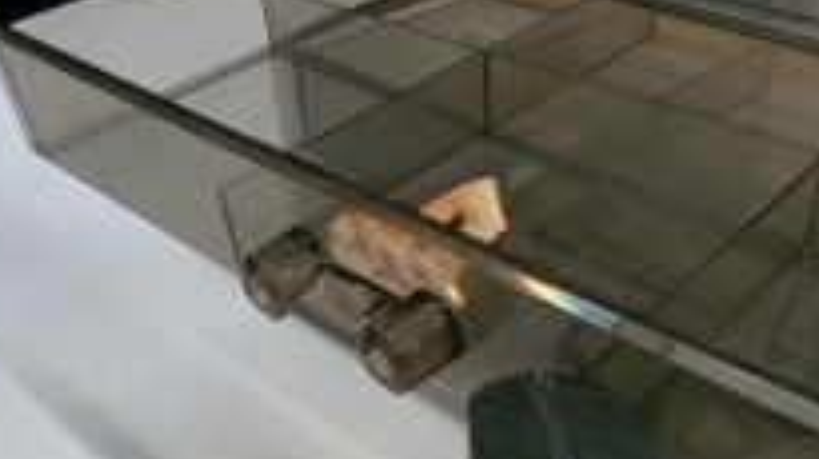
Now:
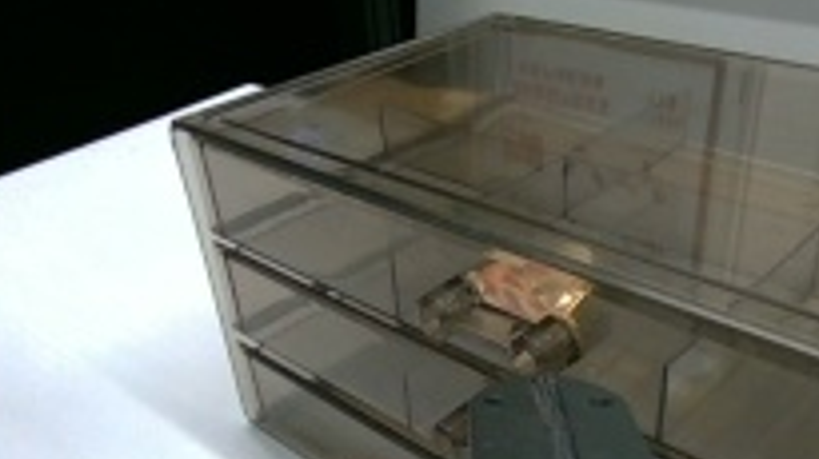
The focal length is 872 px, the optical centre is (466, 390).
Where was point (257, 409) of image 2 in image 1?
hidden
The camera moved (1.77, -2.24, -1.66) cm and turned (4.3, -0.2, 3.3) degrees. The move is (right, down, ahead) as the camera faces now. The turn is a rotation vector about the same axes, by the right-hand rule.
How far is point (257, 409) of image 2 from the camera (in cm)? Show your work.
In image 1: hidden, so can't triangulate
Depth ~ 28.4 cm
